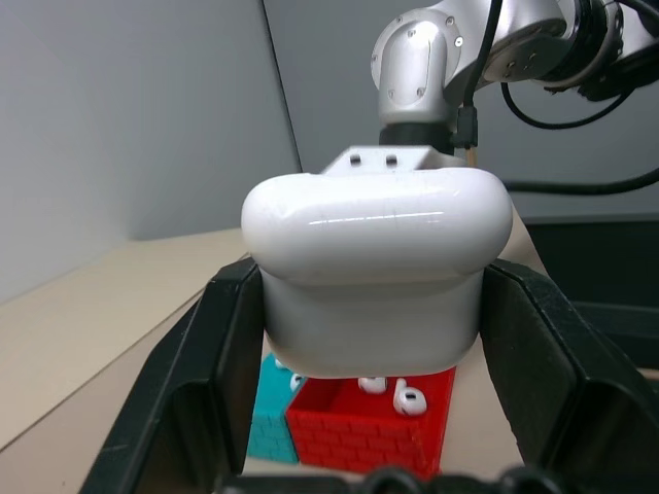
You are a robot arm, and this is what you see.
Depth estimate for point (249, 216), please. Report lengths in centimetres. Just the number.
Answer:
7.8
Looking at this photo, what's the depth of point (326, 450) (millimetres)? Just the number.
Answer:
194
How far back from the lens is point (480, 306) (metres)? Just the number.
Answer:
0.092
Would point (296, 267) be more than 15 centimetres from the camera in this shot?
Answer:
No
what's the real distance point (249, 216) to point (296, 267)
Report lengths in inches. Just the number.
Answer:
0.5
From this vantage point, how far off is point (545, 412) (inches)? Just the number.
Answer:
2.6
